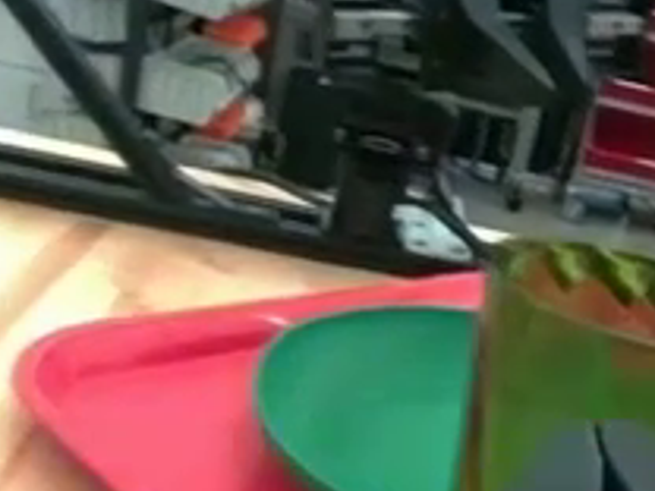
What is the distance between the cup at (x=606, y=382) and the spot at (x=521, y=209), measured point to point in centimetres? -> Approx. 408.2 centimetres
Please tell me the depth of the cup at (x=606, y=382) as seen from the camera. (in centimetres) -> Approx. 24.7 centimetres
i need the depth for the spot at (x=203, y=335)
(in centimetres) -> Approx. 55.4 centimetres
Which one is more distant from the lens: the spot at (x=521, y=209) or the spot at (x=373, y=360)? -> The spot at (x=521, y=209)
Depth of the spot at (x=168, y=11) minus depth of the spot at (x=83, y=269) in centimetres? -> Approx. 219.4 centimetres
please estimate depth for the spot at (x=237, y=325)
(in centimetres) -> Approx. 57.0 centimetres
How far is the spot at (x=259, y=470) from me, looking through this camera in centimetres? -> Approx. 45.2 centimetres
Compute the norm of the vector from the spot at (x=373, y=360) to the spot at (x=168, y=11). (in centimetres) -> Approx. 245.5 centimetres
